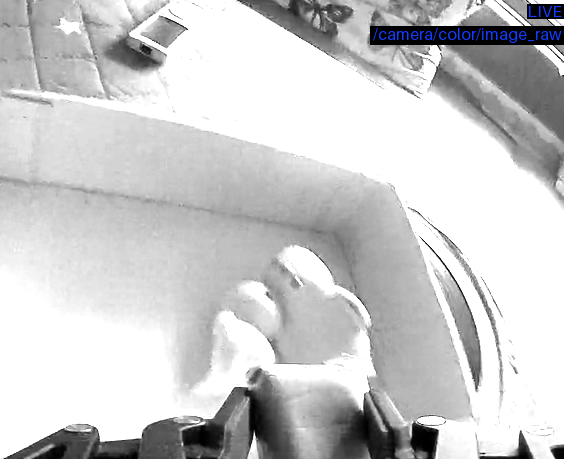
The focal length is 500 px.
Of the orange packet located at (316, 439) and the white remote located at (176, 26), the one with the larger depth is the white remote.
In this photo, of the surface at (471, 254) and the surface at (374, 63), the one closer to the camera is the surface at (471, 254).
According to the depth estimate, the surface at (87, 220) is 28.6 centimetres from the camera.
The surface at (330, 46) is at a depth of 145.4 centimetres.
